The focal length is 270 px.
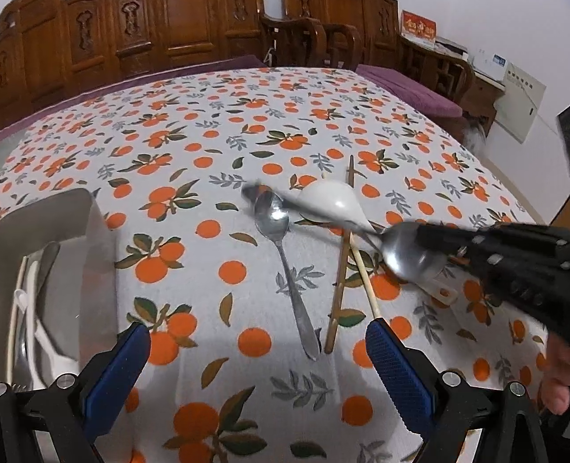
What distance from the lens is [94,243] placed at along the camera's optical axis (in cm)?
15.5

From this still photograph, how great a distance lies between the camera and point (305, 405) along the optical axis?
0.141 m

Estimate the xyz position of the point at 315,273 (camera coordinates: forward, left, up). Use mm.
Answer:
(207, -24, -32)

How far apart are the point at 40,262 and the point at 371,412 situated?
0.300 metres

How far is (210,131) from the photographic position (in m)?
0.342

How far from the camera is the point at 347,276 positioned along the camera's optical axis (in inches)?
8.17

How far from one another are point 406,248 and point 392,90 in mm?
927

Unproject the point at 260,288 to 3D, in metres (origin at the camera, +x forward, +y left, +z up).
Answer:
(0.194, 0.017, -0.041)

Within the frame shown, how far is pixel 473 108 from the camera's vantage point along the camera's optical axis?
1.174 metres

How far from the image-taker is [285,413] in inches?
5.37

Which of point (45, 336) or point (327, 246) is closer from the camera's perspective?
point (45, 336)

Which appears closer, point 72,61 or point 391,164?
point 391,164

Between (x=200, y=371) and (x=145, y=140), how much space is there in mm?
306

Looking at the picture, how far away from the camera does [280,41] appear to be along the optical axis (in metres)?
0.867

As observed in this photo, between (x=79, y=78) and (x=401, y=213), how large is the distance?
1334 millimetres

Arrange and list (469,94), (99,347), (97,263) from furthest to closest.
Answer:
1. (469,94)
2. (97,263)
3. (99,347)

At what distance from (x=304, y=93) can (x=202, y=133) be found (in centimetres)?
24.1

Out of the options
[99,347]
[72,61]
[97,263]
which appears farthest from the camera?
[72,61]

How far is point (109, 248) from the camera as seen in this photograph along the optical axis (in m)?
0.187

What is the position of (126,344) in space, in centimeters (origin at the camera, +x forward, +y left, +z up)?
(8.3, 5.8, -4.2)

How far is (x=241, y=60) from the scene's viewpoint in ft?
3.335

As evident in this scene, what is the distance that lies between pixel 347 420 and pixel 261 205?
0.576 ft

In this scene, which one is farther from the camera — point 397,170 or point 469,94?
point 469,94
